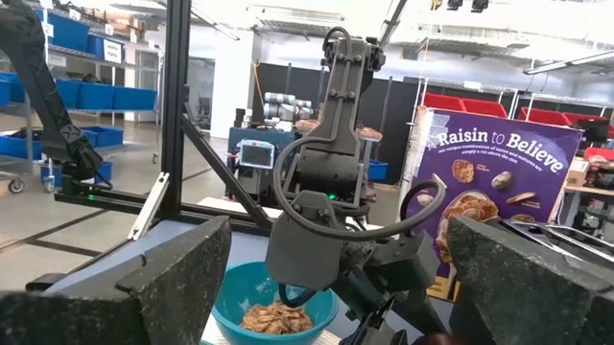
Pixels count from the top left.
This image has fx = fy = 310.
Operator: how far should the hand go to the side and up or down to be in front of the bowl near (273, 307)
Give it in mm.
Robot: To aim the arm at the bowl near (273, 307), jog it 53 millimeters left and 231 millimeters down.
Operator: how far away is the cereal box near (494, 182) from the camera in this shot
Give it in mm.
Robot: Seen from the camera, the cereal box near (494, 182) lies at a depth of 448 millimeters.
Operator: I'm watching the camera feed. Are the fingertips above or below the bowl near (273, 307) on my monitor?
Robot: In the image, the fingertips are above the bowl near (273, 307).
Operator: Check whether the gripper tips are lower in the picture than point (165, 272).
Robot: No.
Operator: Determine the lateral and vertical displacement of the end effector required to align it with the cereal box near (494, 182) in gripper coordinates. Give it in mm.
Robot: Aligning the claw with the cereal box near (494, 182) in the gripper's frame takes 260 millimeters right and 113 millimeters down.
